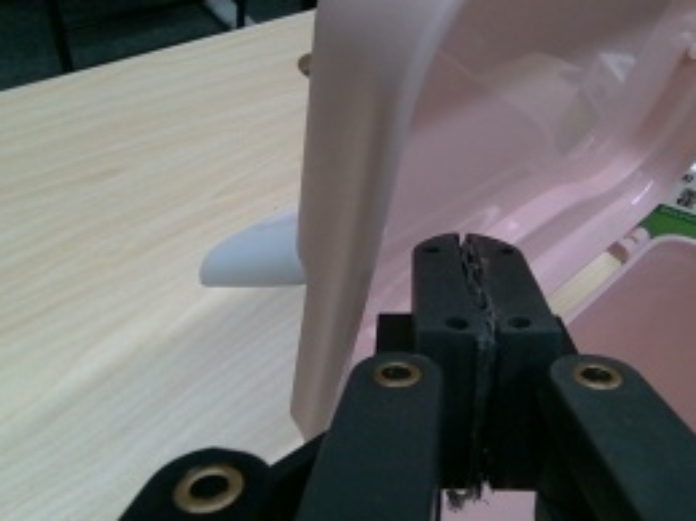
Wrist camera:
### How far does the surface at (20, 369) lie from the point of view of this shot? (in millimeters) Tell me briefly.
From the lens, the surface at (20, 369) is about 319 mm away.

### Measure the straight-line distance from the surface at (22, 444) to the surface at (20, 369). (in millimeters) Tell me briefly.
distance from the surface at (22, 444) to the surface at (20, 369) is roughly 42 mm

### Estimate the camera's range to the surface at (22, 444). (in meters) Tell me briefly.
The distance between the lens and the surface at (22, 444) is 0.296 m.

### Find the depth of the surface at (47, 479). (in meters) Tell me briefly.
The surface at (47, 479) appears at a camera distance of 0.287 m.

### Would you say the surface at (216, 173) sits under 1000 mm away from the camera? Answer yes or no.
Yes

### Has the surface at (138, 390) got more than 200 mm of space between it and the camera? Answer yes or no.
Yes

